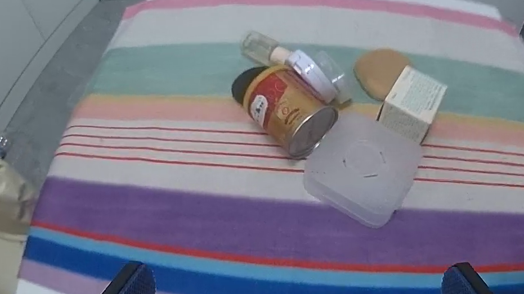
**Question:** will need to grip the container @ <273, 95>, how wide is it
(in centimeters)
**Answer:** approximately 4.9 centimeters

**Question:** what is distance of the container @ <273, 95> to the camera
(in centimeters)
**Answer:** approximately 27.6 centimeters

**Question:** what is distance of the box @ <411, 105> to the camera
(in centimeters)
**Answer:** approximately 26.9 centimeters

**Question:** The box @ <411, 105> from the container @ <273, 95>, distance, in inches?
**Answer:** approximately 4.4 inches

